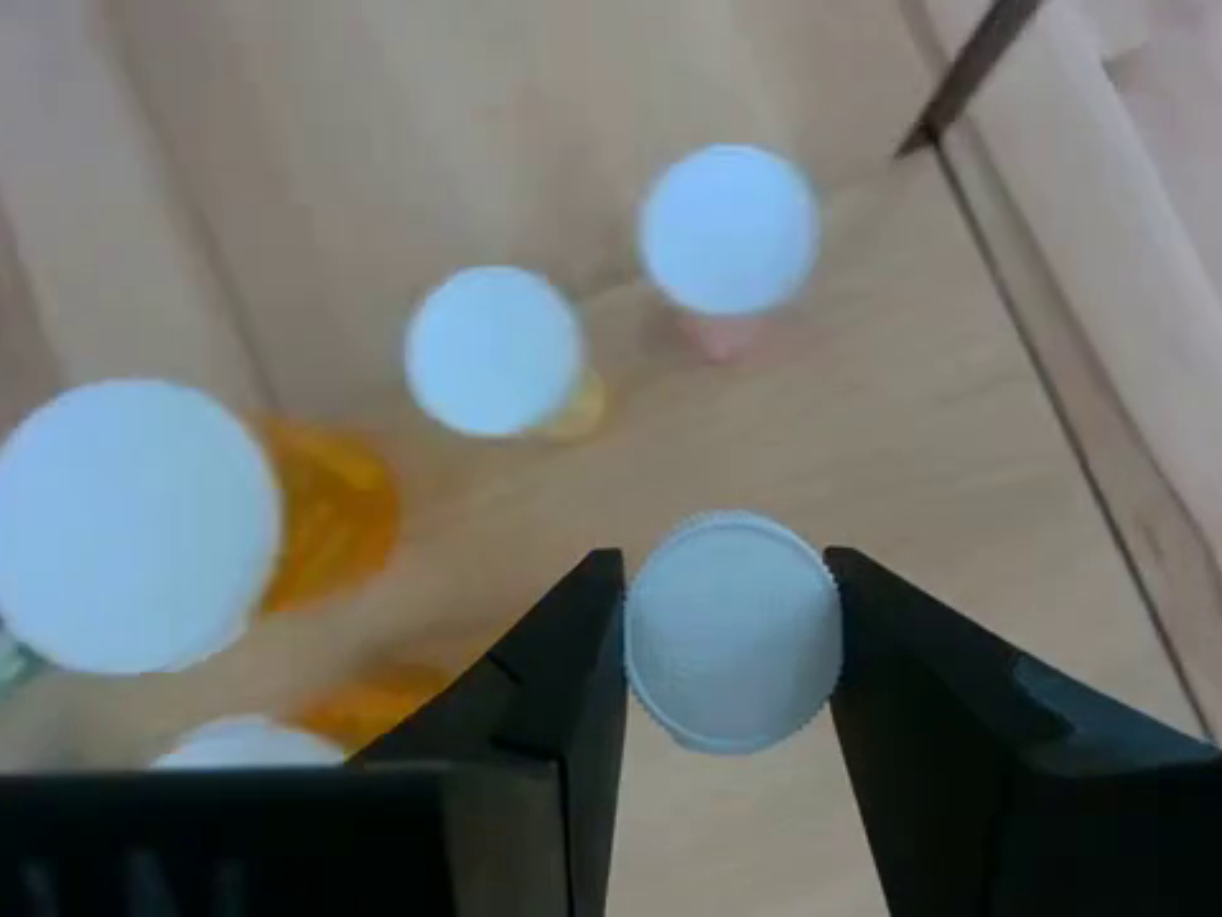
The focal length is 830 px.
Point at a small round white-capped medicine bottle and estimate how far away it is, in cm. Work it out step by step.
Position in the image: (734, 632)
Edges: (733, 510), (733, 752)
Span in pixels = 752 - 510 = 242 px
Real span ≈ 2.7 cm
Depth = focal length · real span / span in pixels = 830 · 2.7 / 242 = 9.3 cm
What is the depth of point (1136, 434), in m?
0.22
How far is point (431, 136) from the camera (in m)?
0.24
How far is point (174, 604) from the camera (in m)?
0.12
